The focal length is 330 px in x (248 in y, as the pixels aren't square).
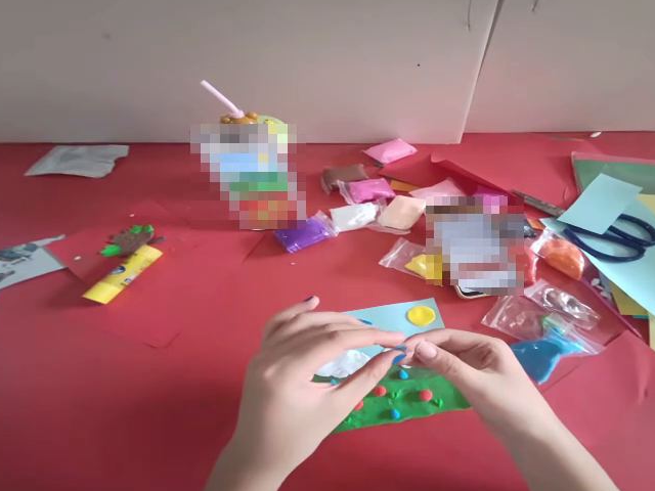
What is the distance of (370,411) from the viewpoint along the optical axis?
296 mm

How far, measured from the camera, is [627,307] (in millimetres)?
298

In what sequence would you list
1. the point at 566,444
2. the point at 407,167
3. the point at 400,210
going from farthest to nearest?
1. the point at 407,167
2. the point at 400,210
3. the point at 566,444

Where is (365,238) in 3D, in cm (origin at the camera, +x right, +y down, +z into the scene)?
(5.2, -1.2, 44.0)

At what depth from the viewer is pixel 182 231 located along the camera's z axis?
50.6 centimetres

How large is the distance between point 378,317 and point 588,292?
248 millimetres

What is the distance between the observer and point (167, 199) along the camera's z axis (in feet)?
1.826

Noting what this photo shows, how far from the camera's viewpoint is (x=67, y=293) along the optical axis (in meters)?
0.467

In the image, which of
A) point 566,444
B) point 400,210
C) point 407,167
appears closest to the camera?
point 566,444

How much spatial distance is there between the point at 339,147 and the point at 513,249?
34.7 centimetres

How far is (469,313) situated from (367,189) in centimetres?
25.9

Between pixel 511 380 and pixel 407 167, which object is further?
pixel 407 167

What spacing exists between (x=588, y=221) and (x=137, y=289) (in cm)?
57.4

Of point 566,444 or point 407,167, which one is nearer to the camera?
point 566,444

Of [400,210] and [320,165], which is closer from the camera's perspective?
[400,210]

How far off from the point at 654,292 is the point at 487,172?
0.307m

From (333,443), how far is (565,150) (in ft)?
2.012

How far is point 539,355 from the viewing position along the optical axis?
27.8 centimetres

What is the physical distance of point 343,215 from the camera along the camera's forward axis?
456 mm

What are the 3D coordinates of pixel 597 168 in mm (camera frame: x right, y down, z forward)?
(404, -157, 437)

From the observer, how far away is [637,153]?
45.1cm

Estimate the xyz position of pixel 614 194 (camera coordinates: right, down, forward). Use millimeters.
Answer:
(398, -97, 396)

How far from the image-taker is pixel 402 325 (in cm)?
34.8
